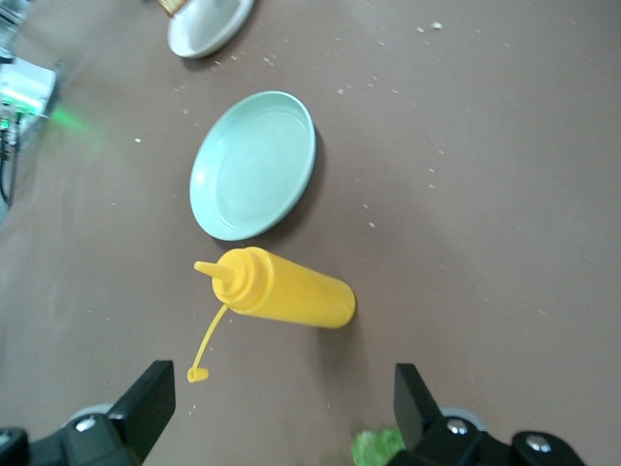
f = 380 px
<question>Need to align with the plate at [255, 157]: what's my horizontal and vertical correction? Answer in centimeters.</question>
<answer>left 6.0 centimeters, up 12.1 centimeters</answer>
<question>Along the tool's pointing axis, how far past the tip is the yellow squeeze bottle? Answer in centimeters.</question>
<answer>roughly 8.3 centimeters</answer>
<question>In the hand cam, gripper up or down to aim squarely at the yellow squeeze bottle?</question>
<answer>up</answer>
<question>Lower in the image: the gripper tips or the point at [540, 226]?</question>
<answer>the gripper tips</answer>
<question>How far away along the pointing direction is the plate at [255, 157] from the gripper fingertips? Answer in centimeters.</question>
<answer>roughly 34.3 centimeters</answer>
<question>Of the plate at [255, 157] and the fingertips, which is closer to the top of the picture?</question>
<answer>the plate at [255, 157]</answer>
